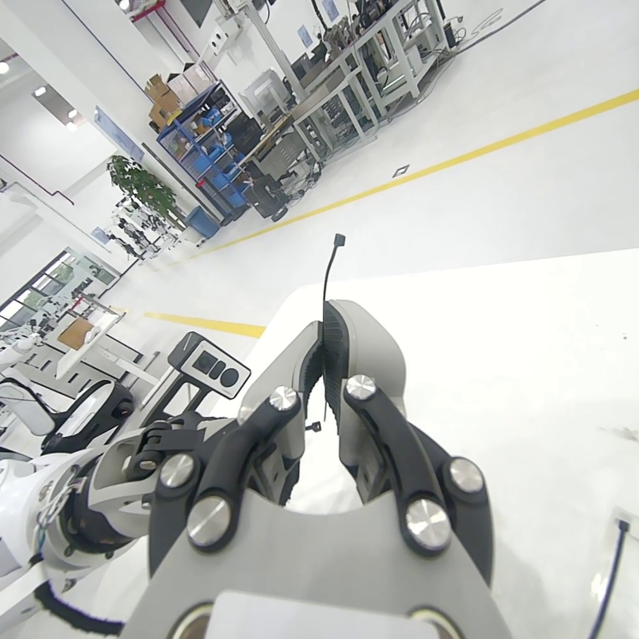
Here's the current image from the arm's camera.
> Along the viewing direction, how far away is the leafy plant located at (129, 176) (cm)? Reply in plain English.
From the lens, the leafy plant located at (129, 176) is about 461 cm away.
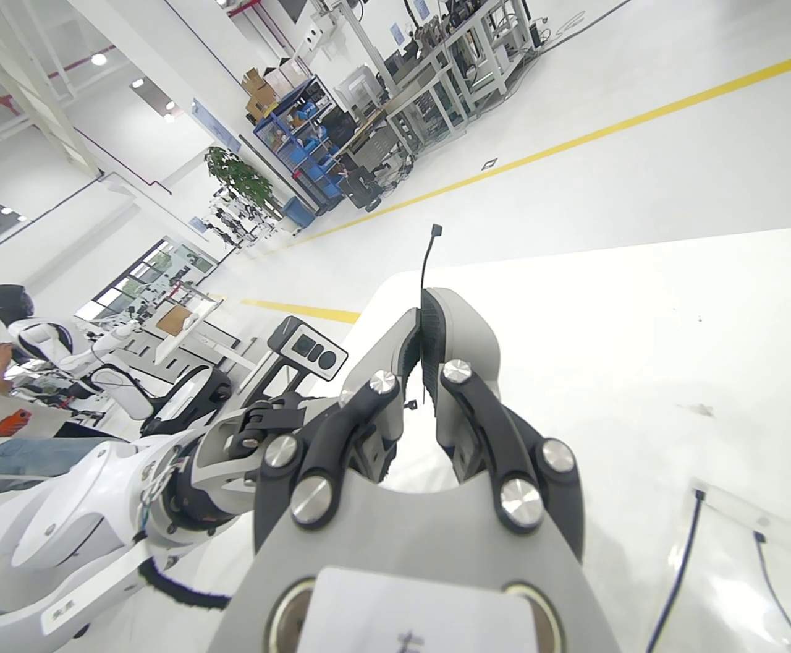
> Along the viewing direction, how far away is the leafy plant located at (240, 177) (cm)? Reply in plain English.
From the lens, the leafy plant located at (240, 177) is about 465 cm away.
